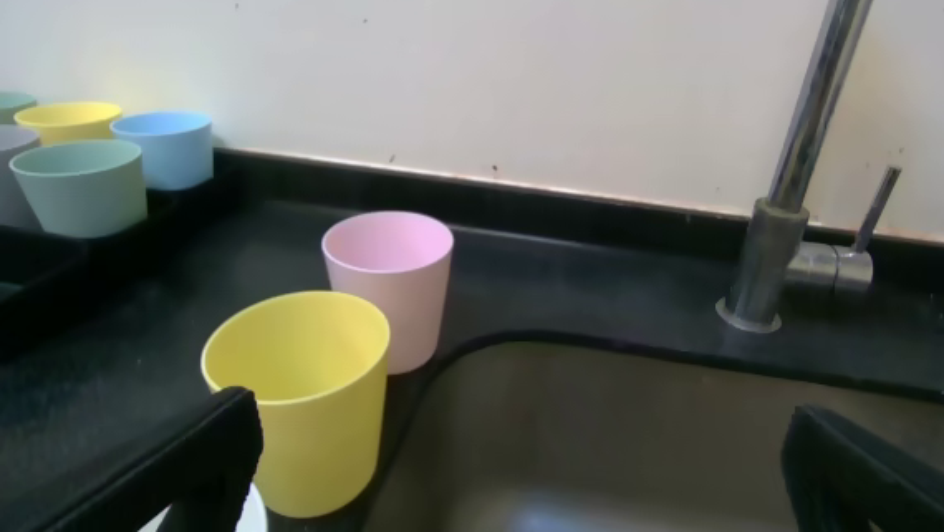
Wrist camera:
> The distance from the gripper fingertips to the pink cup at 388,247 is what? Report lengths in centimeters.
approx 27.3 centimetres
> The distance from the gripper fingertips to the green cup at 78,178 is what? Report lengths in centimeters.
approx 40.9 centimetres
> The distance from the gripper fingertips to the yellow cup at 300,348 is what? Report lengths in centimeters.
approx 20.8 centimetres
> The distance from the gripper fingertips to the faucet is what? Report lengths in centimeters.
approx 33.4 centimetres
